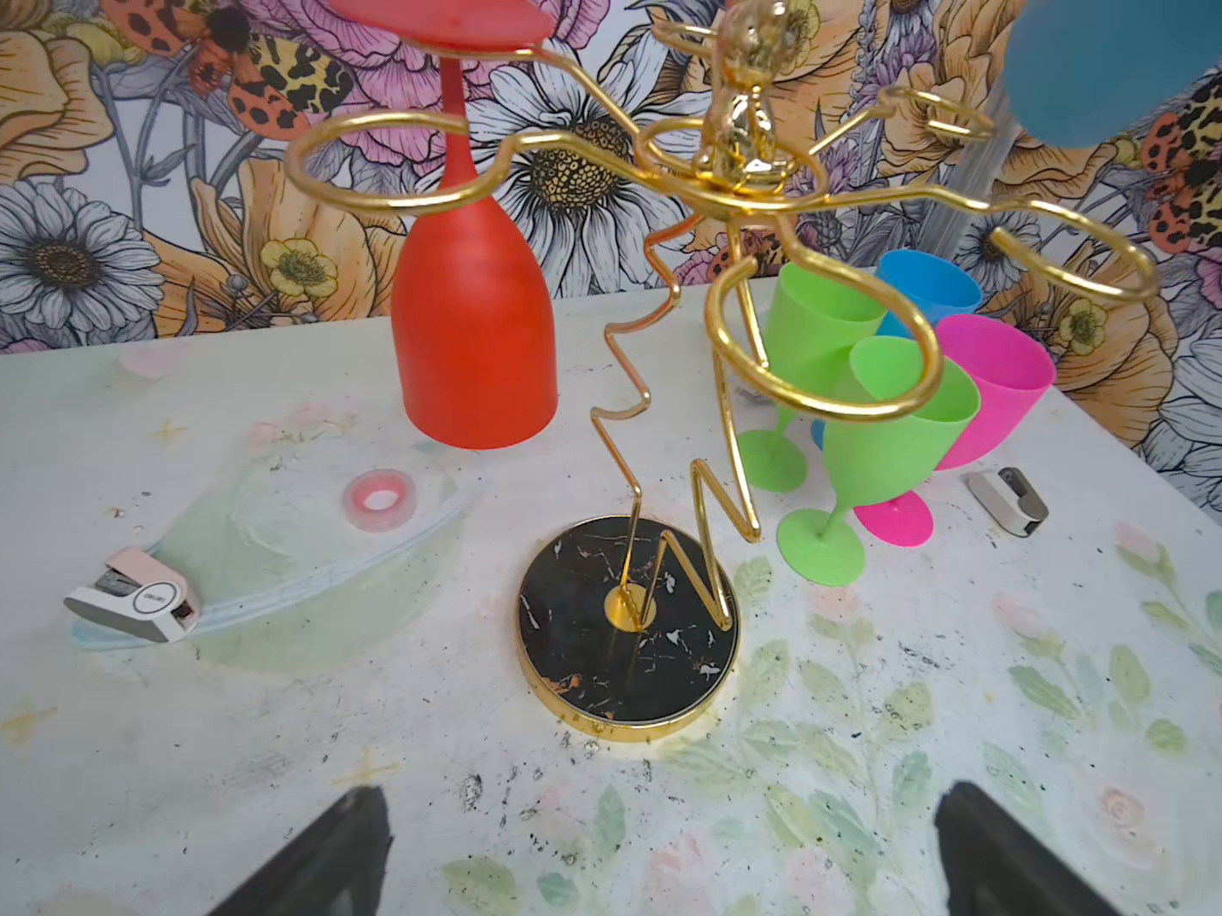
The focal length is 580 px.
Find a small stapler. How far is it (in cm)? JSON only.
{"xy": [142, 599], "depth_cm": 34.1}
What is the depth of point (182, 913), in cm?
27.5
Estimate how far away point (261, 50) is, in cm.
44.0
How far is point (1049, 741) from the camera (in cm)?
40.3
